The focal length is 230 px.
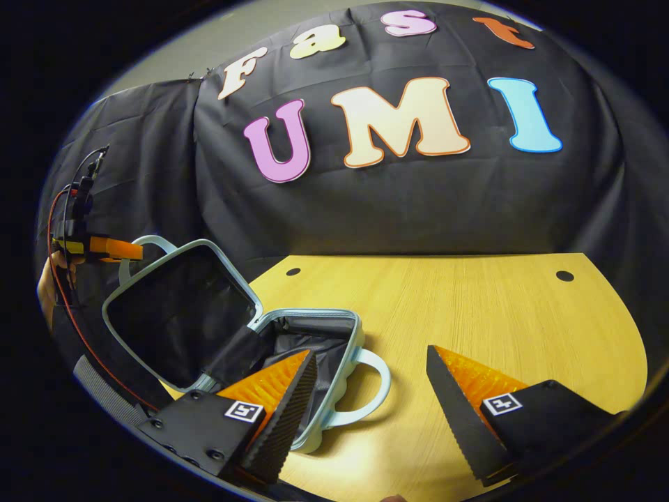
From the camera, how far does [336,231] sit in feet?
2.21

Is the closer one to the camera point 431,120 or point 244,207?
point 431,120

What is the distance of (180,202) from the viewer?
0.76 meters

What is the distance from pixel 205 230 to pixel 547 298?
3.948ft

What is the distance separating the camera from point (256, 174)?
624 millimetres

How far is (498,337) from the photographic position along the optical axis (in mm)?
289

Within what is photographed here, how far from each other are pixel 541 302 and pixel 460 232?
299 mm

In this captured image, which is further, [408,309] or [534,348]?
[408,309]

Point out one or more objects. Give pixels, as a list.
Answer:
- lid (180, 314)

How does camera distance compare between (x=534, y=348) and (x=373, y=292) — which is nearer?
(x=534, y=348)

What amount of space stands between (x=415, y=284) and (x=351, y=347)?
0.28 meters

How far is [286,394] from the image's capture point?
0.292 ft

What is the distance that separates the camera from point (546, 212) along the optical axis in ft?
1.15

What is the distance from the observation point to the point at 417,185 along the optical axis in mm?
479

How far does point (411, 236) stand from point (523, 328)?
39.7cm

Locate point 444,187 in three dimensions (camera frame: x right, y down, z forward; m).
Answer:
(0.251, -0.170, 0.453)

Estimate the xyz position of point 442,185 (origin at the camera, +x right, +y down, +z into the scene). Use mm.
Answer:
(244, -176, 450)

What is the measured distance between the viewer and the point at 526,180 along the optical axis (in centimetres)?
33.3
